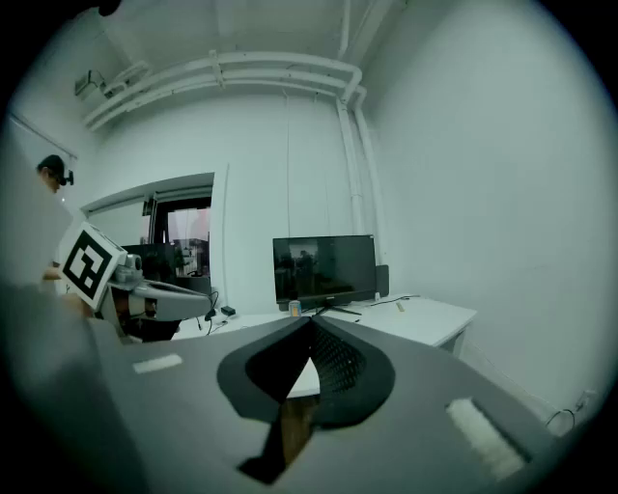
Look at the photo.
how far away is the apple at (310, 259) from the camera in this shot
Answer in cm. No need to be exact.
no apple in view
Give the pixel coordinates of a monitor.
(323, 270)
